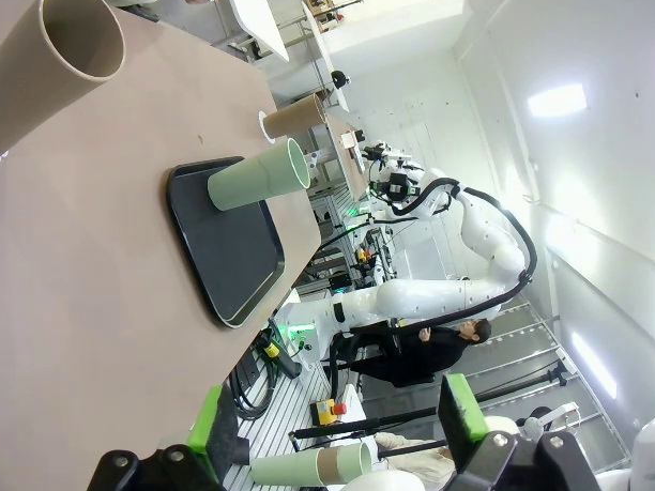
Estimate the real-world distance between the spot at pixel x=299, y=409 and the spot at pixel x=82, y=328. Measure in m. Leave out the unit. 0.831
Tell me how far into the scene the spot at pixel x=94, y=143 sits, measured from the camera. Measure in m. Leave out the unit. 0.389
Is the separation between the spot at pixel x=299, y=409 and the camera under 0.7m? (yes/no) No
